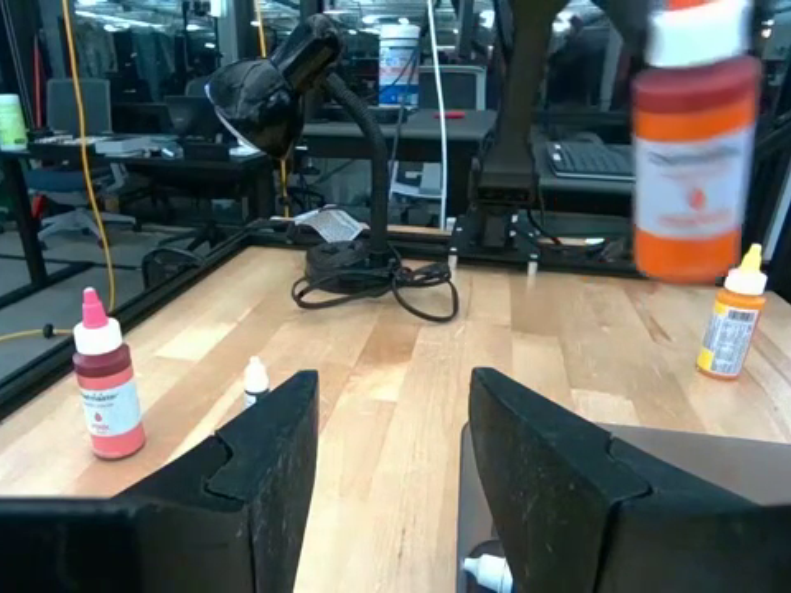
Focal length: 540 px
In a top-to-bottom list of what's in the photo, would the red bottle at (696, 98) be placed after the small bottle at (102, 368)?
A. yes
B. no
B
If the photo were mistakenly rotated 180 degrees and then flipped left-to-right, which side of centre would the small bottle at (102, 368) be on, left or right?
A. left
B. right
A
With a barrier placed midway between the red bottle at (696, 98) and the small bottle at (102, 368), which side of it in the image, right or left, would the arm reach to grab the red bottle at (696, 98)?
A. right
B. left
A
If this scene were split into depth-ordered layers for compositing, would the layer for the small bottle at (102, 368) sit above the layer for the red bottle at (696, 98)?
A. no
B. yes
A
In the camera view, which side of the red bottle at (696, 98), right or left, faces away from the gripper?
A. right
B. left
A
